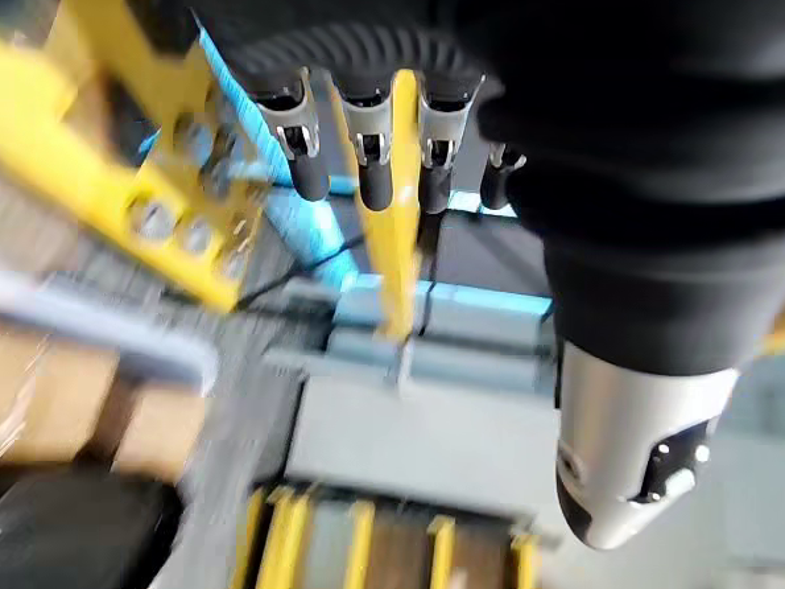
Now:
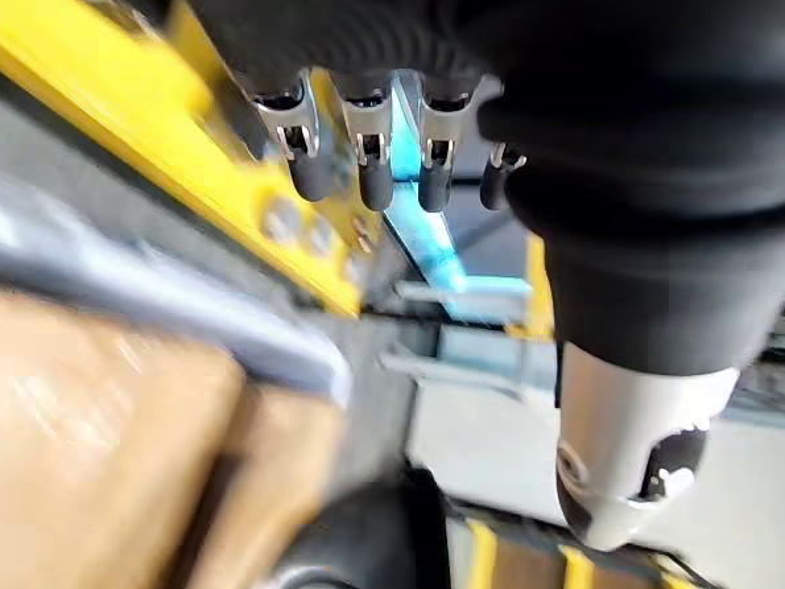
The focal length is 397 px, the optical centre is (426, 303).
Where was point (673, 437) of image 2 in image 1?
on the gripper
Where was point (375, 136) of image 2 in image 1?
on the gripper
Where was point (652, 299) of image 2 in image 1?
on the gripper
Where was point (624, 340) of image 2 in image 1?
on the gripper
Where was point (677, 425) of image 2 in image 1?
on the gripper
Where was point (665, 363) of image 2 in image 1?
on the gripper
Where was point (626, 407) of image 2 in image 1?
on the gripper
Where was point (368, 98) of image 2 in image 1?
on the gripper
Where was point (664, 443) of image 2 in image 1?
on the gripper
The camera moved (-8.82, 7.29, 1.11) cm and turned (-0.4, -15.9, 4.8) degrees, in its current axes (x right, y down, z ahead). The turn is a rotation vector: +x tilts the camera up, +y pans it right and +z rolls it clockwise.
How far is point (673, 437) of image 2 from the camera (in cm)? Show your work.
Same point in image 1: it moves with the camera, so can't triangulate
Depth ≈ 9.9 cm
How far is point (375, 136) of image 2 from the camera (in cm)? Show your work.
Same point in image 1: it moves with the camera, so can't triangulate
Depth ≈ 14.8 cm
